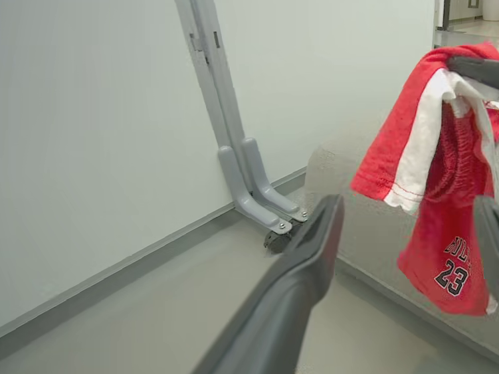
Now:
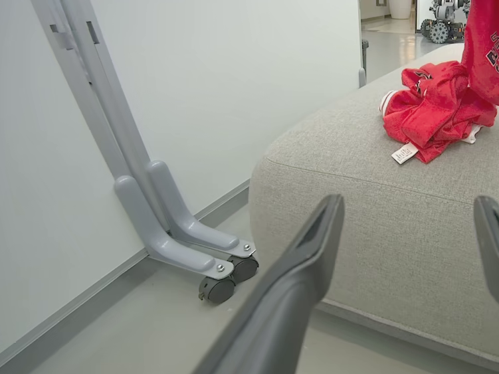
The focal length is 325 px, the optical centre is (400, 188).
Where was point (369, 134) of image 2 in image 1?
hidden
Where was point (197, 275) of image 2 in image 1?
[265, 228]
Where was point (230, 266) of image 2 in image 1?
[289, 225]
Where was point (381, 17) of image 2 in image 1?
[472, 18]
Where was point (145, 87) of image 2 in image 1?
[248, 81]
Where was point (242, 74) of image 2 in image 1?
[322, 74]
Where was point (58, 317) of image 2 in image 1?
[167, 240]
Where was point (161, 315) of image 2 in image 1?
[235, 253]
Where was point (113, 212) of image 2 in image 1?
[214, 172]
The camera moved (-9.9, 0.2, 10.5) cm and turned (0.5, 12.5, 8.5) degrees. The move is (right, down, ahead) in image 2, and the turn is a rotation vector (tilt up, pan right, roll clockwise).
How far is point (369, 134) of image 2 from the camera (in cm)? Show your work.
Same point in image 1: hidden, so can't triangulate
Depth by eye ≈ 46.3 cm
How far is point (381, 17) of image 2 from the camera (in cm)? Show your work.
Same point in image 1: (472, 18)
Lens distortion: small
Corrected for the turn = (472, 18) rotated by (-0.5, -12.5, -8.5) degrees = (375, 21)
Shift in x = 375 − 381 = -6 px, too small to triangulate
Depth by eye ≈ 489.6 cm
